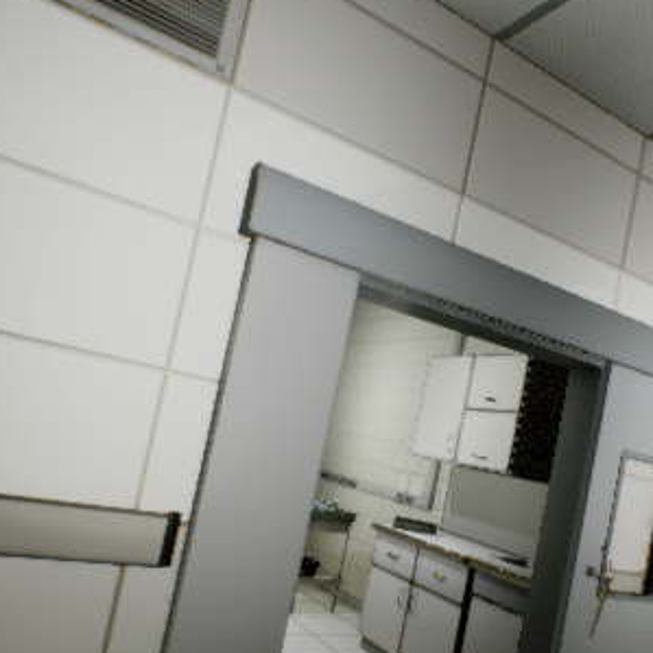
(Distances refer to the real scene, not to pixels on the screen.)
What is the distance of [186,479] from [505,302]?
1445 millimetres

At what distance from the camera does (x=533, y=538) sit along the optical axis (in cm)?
444

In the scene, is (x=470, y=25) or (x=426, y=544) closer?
(x=470, y=25)

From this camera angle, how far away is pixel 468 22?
10.0 ft

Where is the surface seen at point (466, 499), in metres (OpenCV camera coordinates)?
(1.11, 1.36, 5.24)

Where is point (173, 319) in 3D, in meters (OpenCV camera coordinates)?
(-0.49, 0.00, 2.48)

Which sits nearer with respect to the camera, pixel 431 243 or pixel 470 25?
pixel 431 243

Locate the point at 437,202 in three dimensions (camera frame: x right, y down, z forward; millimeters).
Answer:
(481, -497, 2942)

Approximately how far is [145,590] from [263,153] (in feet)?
5.11

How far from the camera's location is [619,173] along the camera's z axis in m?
3.40

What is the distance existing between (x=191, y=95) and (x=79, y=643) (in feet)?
5.98

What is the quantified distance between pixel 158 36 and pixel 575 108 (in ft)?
6.11

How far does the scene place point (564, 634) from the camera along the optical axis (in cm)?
300

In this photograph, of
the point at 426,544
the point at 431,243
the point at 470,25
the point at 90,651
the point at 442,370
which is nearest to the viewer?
the point at 90,651

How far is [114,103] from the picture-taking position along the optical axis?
246 centimetres

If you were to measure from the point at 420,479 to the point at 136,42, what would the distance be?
4292 mm

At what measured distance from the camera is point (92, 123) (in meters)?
2.43

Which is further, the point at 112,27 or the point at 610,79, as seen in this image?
the point at 610,79

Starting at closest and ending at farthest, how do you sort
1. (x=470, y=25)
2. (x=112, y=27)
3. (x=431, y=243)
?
1. (x=112, y=27)
2. (x=431, y=243)
3. (x=470, y=25)

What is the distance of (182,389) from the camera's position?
2.47m

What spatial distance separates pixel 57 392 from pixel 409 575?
10.2 ft

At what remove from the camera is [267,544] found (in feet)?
8.06

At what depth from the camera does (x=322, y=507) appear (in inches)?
248
